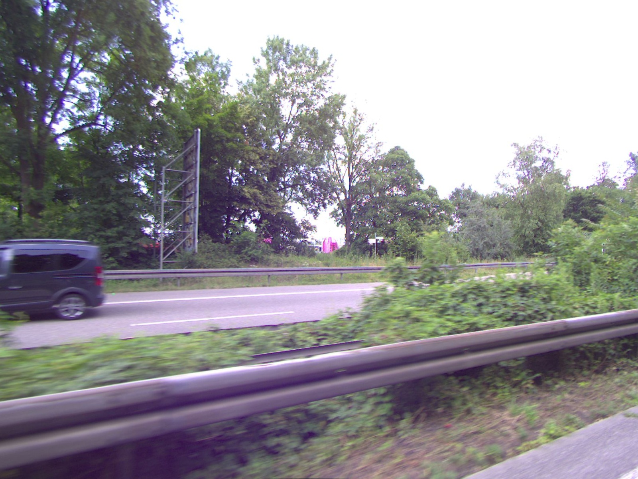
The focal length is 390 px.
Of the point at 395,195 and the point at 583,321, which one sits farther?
the point at 395,195

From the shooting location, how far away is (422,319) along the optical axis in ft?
11.9

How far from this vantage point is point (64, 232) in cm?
1565

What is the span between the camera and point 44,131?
14.6m

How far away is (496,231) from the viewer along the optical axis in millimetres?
34168

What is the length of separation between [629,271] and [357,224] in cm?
4055

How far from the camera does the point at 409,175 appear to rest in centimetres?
4557

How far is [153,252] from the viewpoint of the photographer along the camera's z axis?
10034 millimetres

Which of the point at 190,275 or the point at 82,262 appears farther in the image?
the point at 190,275

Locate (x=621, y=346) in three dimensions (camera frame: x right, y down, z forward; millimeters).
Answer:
(4498, 1527, 5948)

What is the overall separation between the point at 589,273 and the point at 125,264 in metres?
9.71

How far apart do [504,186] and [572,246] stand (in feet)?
107

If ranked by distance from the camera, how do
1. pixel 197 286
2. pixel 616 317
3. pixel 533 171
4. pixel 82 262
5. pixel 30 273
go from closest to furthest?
pixel 616 317 < pixel 30 273 < pixel 82 262 < pixel 197 286 < pixel 533 171

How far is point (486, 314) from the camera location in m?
4.22

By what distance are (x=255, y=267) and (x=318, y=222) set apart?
13.7 metres

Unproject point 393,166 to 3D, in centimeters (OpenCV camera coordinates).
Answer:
(853, -808, 4541)

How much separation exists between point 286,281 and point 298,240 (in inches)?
468

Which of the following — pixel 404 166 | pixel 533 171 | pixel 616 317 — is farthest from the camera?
pixel 404 166

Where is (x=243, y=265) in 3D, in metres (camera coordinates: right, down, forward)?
(-3.85, 1.24, 19.80)

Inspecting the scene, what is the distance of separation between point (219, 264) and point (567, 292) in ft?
51.2

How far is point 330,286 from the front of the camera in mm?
16315

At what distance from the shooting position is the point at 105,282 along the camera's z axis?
30.7ft

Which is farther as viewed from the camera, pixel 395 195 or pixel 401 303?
pixel 395 195
